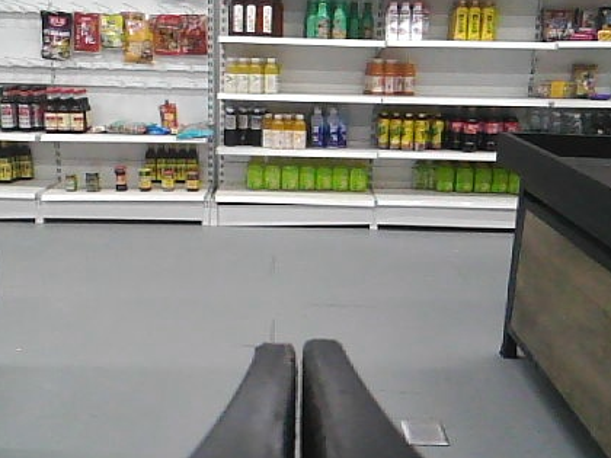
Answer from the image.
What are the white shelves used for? Displaying and storing goods
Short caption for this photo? Store shelves stocked with drinks and snacks
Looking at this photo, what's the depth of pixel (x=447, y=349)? approximately 246 cm
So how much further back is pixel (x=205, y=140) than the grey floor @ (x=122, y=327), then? approximately 132 cm
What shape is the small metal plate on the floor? It is roughly rectangular.
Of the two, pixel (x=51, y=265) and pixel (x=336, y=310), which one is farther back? pixel (x=51, y=265)
